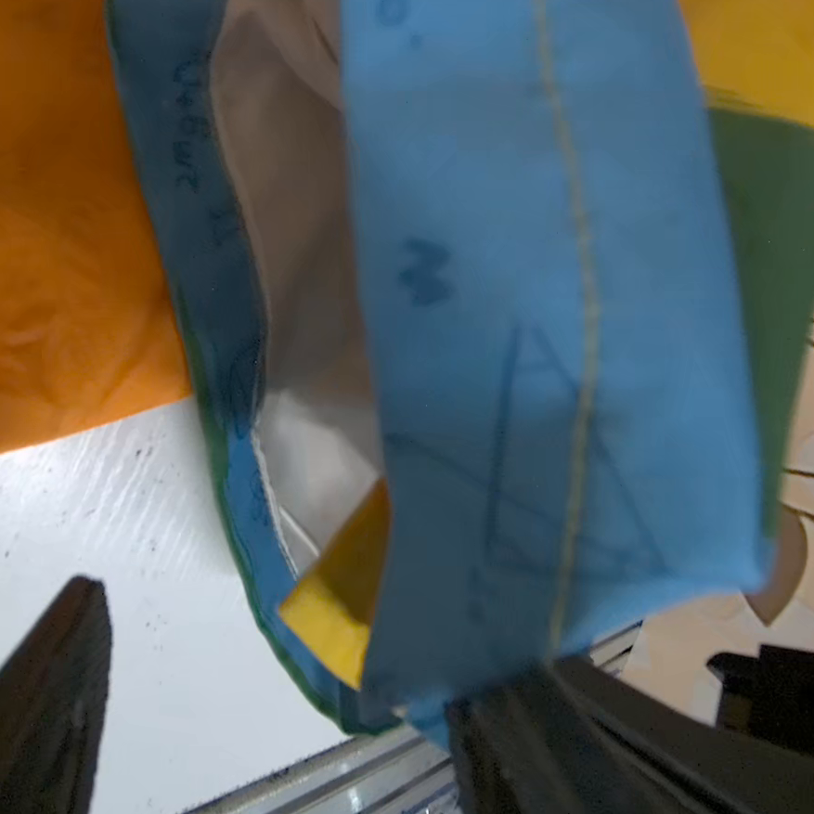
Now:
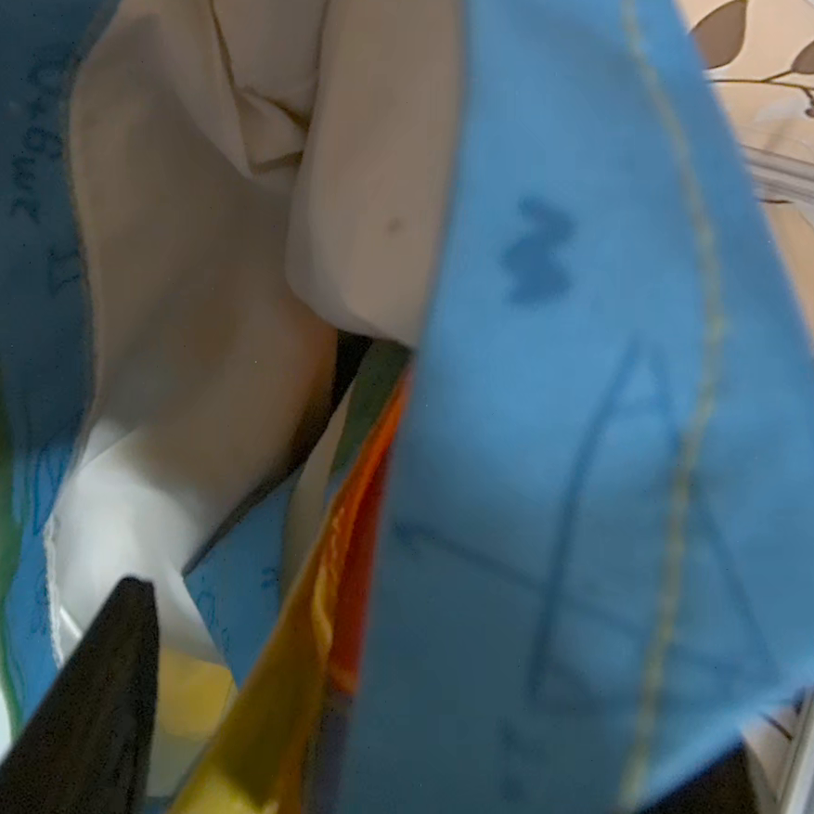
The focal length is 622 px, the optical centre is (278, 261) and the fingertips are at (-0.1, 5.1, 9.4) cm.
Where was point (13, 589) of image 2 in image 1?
[228, 486]
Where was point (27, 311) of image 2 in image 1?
[200, 262]
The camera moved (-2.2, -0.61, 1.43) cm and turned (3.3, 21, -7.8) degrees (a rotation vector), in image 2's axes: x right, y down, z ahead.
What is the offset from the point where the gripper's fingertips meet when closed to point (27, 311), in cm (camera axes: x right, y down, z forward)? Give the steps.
Match in image 1: (200, 262)
Lens distortion: small
With the camera's turn undone = (200, 262) rotated by (-3.3, -21, 7.8) degrees = (-56, 272)
Shift in x = -56 - 27 = -83 px
Pixels from centre = -56 - 278 = -334 px
Depth = (focal length × move right - pixels from centre × move ahead) / shift = (622 × (-2.2) - (-334) × 1.43) / (-83) = (-1368.4 - (-477.62)) / (-83) = -890.78 / (-83) = 10.7 cm
Right of the camera = (x - centre x) × depth / focal length = (27 - 278) × 10.7 / 622 = -4.3 cm
Down from the camera = (y - centre y) × depth / focal length = (311 - 261) × 10.7 / 622 = 0.9 cm
Offset = (right, down, depth) - fingertips = (-4.3, 0.9, 10.7) - (-0.1, 5.1, 9.4) = (-4.2, -4.2, 1.3) cm
Between the fingers? no
